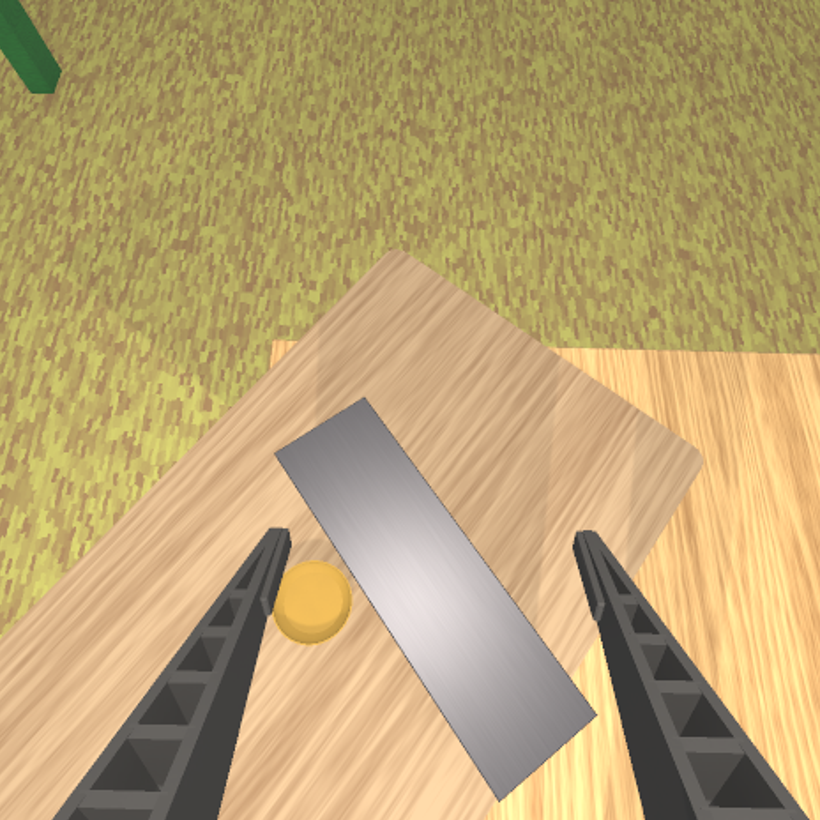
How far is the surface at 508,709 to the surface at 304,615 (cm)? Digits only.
21.5
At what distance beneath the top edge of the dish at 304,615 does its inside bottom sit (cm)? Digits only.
0.8
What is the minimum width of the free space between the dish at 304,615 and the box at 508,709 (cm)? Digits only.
0.9
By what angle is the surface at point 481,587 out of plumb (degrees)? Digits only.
90
